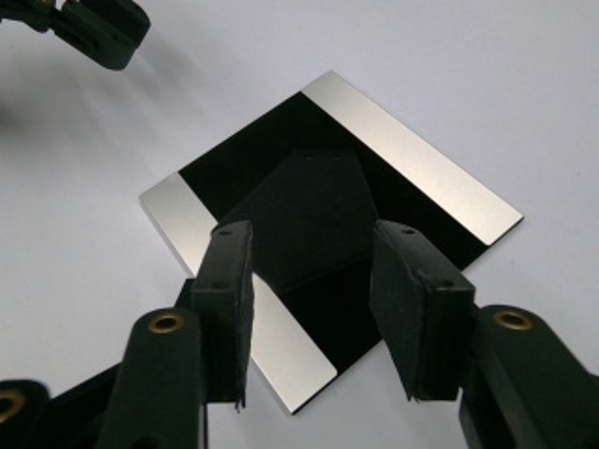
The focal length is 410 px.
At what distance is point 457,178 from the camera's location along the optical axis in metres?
0.242

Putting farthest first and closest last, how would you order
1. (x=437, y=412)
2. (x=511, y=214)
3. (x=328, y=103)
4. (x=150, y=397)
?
1. (x=328, y=103)
2. (x=511, y=214)
3. (x=437, y=412)
4. (x=150, y=397)

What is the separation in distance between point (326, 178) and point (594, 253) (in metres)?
0.146

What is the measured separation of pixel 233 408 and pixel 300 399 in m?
0.033

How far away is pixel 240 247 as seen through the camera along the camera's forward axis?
0.299 ft

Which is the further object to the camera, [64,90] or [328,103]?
[64,90]

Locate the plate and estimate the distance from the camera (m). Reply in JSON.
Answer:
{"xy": [332, 225], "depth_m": 0.233}

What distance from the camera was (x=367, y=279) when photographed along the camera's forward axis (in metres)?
0.217

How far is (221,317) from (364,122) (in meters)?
0.218

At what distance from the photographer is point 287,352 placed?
204mm

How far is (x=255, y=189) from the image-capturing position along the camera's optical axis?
0.811ft

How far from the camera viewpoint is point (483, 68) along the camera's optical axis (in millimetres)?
281

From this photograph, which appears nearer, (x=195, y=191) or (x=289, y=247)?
(x=289, y=247)

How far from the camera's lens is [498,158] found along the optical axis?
0.812 feet

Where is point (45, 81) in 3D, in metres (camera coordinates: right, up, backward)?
(-0.202, 0.114, -0.311)

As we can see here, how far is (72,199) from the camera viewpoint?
0.848ft

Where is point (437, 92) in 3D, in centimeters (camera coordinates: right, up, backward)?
(9.1, 8.8, -27.4)

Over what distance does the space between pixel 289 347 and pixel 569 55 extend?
267 millimetres
